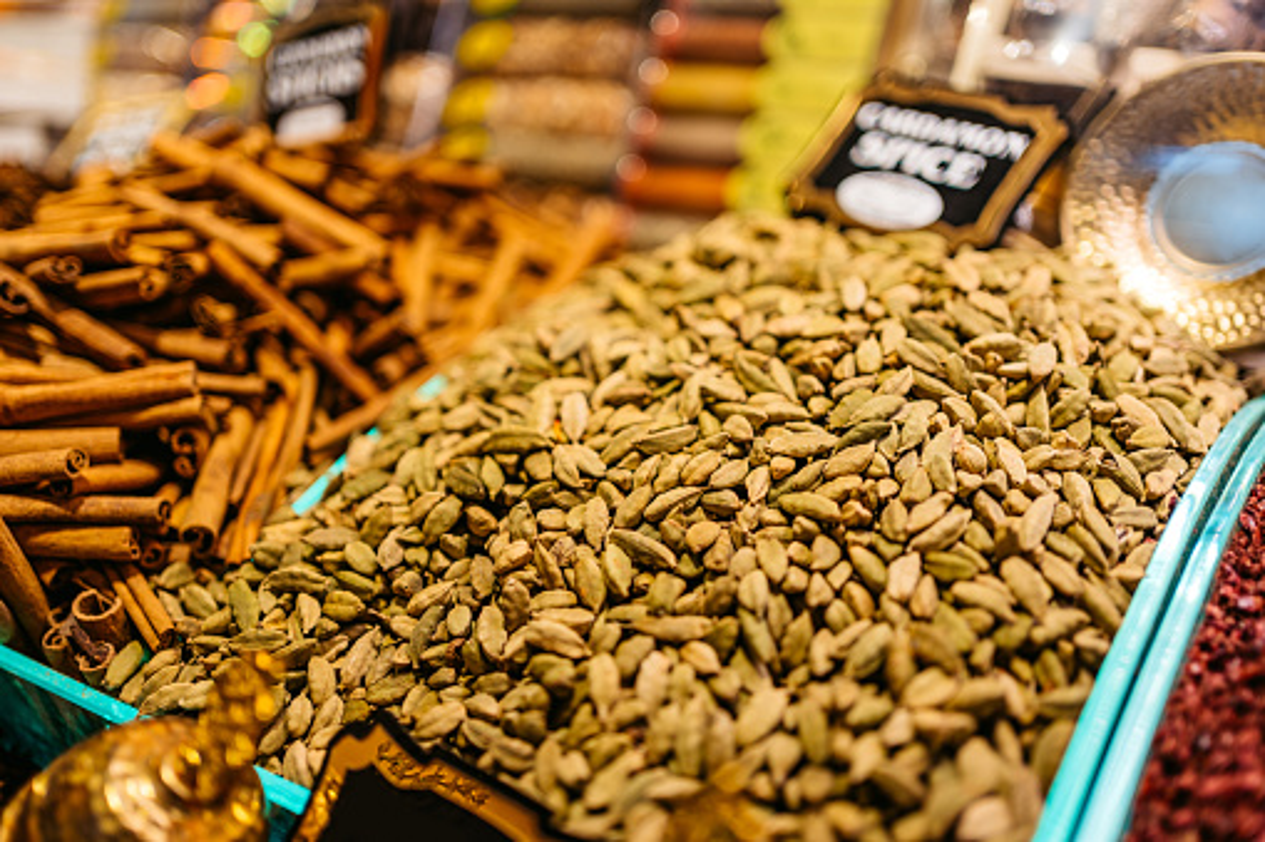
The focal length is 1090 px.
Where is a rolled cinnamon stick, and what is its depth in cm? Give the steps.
Position in the image: (264, 190)
Opposite edges: (155, 140), (383, 244)
Span in pixels = sqrt((383 - 155)^2 + (244 - 140)^2) = 251 px
True span ≈ 8.6 cm
Depth = focal length * true span / span in pixels = 1090 * 8.6 / 251 = 37.3 cm
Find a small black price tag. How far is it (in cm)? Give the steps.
Position in the image: (925, 162)
Opposite edges: (794, 180), (1062, 142)
Span in pixels = sqrt((1062 - 794)^2 + (180 - 142)^2) = 271 px
True span ≈ 8.6 cm
Depth = focal length * true span / span in pixels = 1090 * 8.6 / 271 = 34.6 cm
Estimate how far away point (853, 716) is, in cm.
21.9
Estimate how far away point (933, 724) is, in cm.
21.4
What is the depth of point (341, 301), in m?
0.373
